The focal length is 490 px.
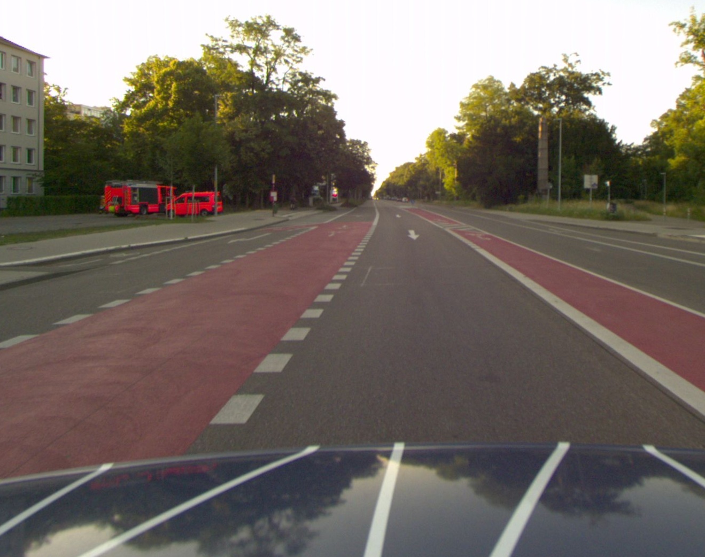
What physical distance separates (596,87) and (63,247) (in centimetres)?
6761

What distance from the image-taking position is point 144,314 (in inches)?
311

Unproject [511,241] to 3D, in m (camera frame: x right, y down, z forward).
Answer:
(6.00, -1.38, 17.68)

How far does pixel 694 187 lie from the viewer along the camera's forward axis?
42.9 m

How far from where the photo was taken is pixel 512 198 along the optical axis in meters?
62.8

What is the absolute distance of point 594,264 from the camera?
11772 mm

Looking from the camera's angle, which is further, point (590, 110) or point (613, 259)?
point (590, 110)

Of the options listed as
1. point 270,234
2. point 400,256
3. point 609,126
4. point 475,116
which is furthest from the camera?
point 475,116

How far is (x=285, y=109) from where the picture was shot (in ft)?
165

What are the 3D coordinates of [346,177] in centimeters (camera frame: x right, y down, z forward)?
(-55, -1581, 7486)

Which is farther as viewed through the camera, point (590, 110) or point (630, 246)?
point (590, 110)

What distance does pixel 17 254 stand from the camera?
15495 mm

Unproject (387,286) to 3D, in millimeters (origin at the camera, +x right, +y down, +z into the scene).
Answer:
(705, 125, 9195)

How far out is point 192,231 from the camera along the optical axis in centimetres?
2393

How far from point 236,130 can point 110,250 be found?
3380 cm

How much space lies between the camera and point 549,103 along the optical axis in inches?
2286

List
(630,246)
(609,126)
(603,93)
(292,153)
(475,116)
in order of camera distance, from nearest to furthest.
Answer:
(630,246), (292,153), (609,126), (603,93), (475,116)

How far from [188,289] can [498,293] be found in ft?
19.1

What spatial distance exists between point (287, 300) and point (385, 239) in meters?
10.8

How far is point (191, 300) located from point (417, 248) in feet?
27.2

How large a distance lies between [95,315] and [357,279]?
4582 millimetres

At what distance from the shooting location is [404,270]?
441 inches

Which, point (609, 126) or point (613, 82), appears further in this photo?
point (613, 82)
